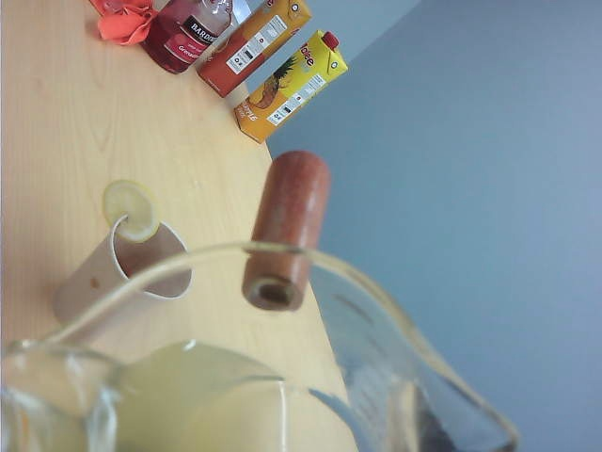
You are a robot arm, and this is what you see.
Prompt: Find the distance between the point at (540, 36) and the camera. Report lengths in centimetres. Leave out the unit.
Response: 171

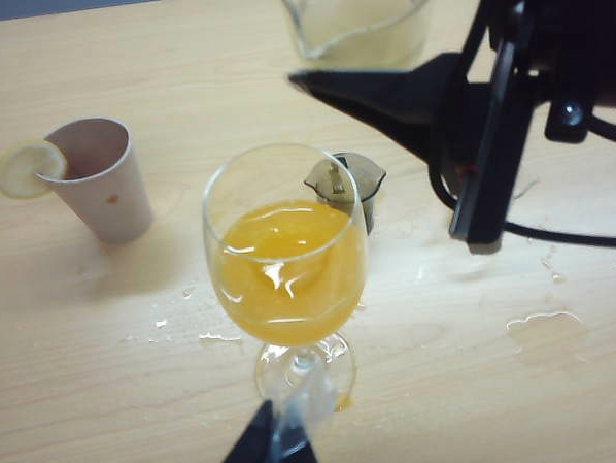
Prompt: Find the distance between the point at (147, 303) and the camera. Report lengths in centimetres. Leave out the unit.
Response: 39

